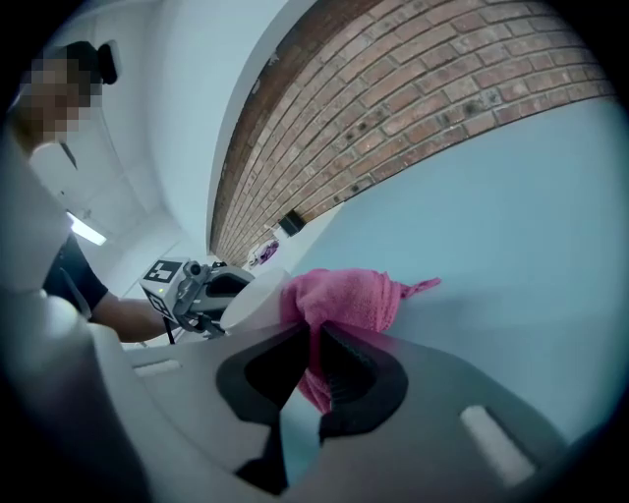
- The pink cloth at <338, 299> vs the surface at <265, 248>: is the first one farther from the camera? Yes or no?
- No
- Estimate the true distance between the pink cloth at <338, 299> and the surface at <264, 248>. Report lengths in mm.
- ~839 mm
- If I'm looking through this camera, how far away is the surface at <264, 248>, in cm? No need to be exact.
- ~87 cm
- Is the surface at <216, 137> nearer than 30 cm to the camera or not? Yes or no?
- No
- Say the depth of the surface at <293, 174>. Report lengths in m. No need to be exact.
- ~0.69 m
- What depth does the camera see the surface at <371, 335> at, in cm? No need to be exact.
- ~8 cm
